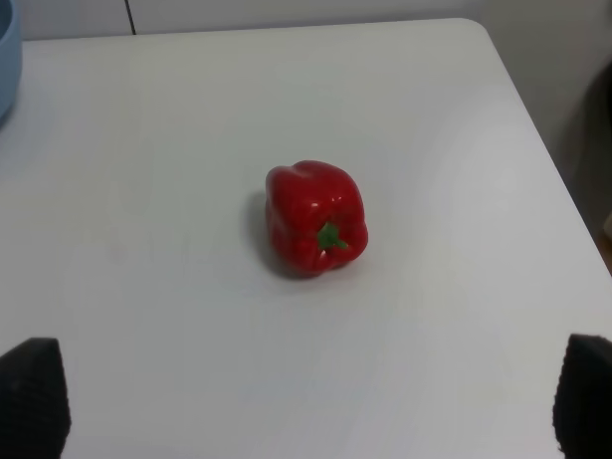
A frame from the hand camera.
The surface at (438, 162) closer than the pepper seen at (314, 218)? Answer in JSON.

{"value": false}

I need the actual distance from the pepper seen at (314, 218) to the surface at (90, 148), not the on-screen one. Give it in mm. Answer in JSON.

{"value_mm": 247}

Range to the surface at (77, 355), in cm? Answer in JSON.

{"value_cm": 41.5}

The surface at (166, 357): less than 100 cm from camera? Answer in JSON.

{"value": true}

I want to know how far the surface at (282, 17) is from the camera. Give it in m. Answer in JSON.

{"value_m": 0.666}

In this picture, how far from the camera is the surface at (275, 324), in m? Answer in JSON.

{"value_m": 0.433}

